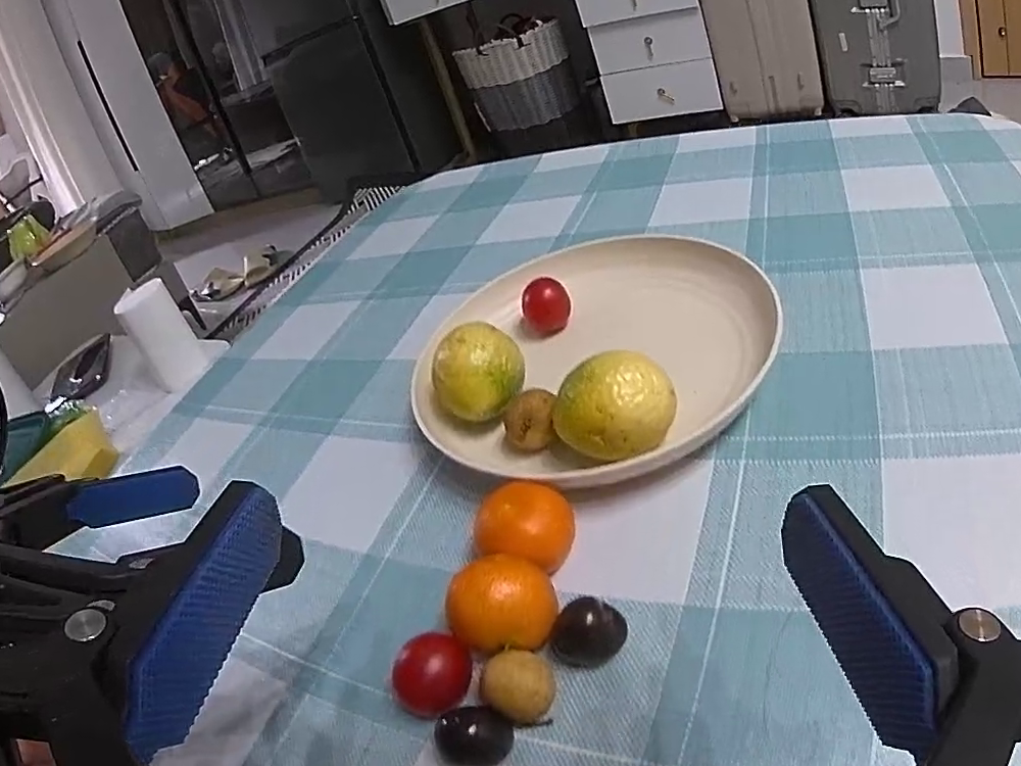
[request] In actual dimensions, is the small tan round fruit seen at column 516, row 680 or the large yellow-green fruit seen at column 618, row 399 shorter in length?
[reply] the small tan round fruit
[request] Versus the small tan round fruit seen at column 516, row 680, is the paper roll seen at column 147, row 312 further right or further left in the image?
[reply] left
[request] Does sliding the paper roll across to the large yellow-green fruit seen at column 618, row 399 bring it closer to the camera or take it farther from the camera?
[reply] closer
